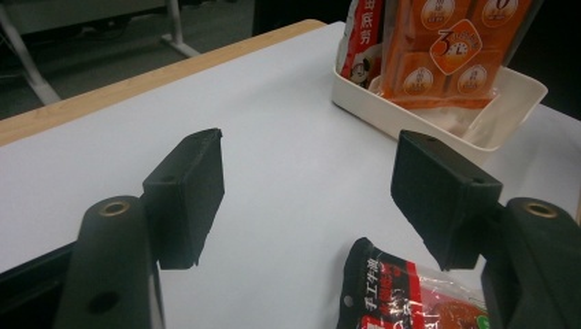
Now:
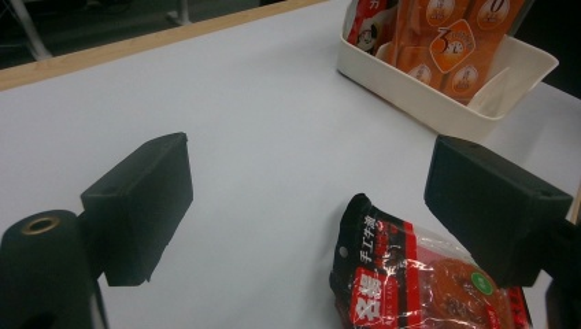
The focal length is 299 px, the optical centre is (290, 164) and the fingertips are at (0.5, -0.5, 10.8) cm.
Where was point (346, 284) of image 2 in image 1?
out of view
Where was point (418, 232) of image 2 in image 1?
[420, 272]
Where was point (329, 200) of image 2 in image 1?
[331, 243]
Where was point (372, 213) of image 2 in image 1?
[374, 255]
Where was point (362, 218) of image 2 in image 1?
[365, 262]
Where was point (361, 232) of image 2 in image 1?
[364, 277]
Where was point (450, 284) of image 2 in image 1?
out of view
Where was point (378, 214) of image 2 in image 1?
[381, 256]
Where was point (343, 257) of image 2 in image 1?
[348, 306]
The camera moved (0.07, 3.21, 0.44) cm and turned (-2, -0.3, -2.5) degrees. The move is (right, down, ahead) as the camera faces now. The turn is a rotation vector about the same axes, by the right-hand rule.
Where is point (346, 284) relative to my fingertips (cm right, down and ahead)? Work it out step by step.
Match in image 1: out of view, so can't triangulate
Depth ≈ 21.1 cm
Right of the camera = (x − centre x) × depth / focal length = (346 − 290) × 21.1 / 299 = 4.0 cm
Down from the camera = (y − centre y) × depth / focal length = (284 − 164) × 21.1 / 299 = 8.5 cm
Offset = (right, down, depth) − fingertips = (4.0, 8.5, 21.1) − (0.5, -0.5, 10.8) = (3.5, 9.0, 10.3) cm
If I closed now, would that point be between the fingertips? no
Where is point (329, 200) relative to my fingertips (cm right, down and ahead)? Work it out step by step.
Match in image 1: (331, 243)
Lens distortion: small
Corrected for the turn = (331, 243) rotated by (2, 0.3, 2.5) degrees = (329, 234)
Disparity in y = 234 − 200 = 34 px
Pixels from centre = 234 − 164 = 70 px
Depth = (focal length × move down − pixels from centre × move ahead) / disparity = (299 × 3.21 − 70 × 0.44) / 34 = (959.79 − 30.8) / 34 = 928.99 / 34 = 27.3 cm
Right of the camera = (x − centre x) × depth / focal length = (329 − 290) × 27.3 / 299 = 3.6 cm
Down from the camera = (y − centre y) × depth / focal length = (200 − 164) × 27.3 / 299 = 3.3 cm
Offset = (right, down, depth) − fingertips = (3.6, 3.3, 27.3) − (0.5, -0.5, 10.8) = (3.1, 3.8, 16.5) cm
If I closed now, would that point be between the fingertips? no
